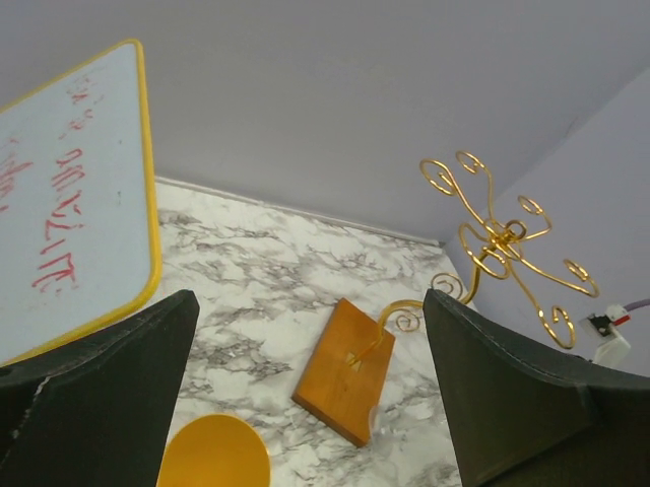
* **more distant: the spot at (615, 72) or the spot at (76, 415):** the spot at (615, 72)
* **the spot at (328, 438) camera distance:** 52.9cm
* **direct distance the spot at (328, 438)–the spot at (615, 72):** 83.9cm
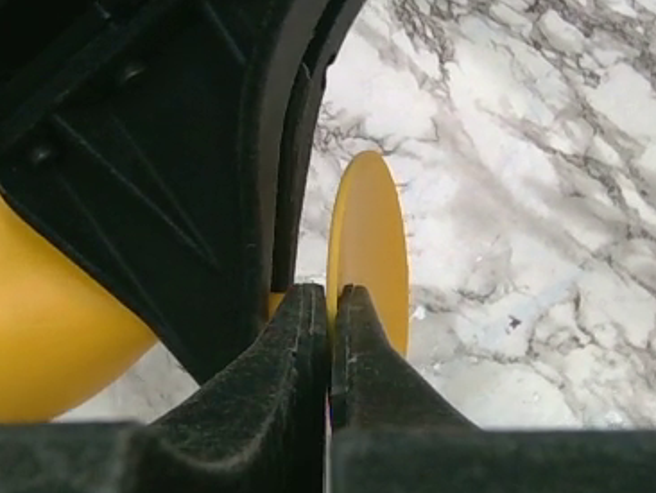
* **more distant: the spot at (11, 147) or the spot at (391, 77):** the spot at (391, 77)
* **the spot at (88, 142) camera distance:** 14.7cm
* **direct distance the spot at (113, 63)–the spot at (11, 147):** 3.1cm
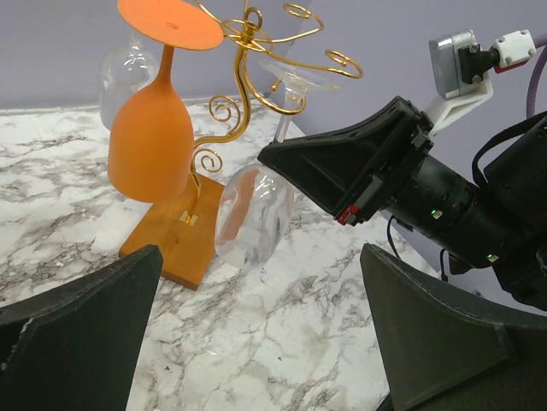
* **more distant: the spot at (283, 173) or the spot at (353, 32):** the spot at (353, 32)
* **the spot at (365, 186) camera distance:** 25.5cm
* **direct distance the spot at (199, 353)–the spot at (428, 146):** 36.8cm
